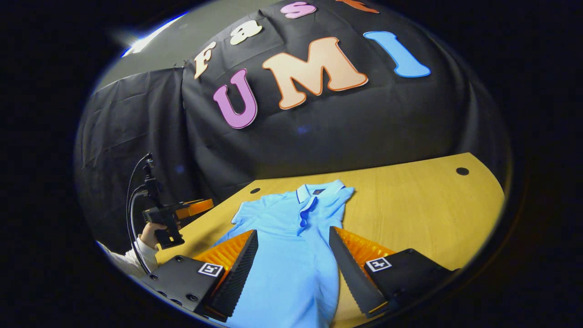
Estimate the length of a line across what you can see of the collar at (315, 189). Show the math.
Physical size ≈ 16.9 cm
Endpoints: (296, 195), (342, 182)
Size in the image = √((342 − 296)² + (195 − 182)²) = 48 px
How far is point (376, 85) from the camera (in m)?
0.381
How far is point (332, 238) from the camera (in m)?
0.132
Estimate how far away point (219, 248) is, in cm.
9.3
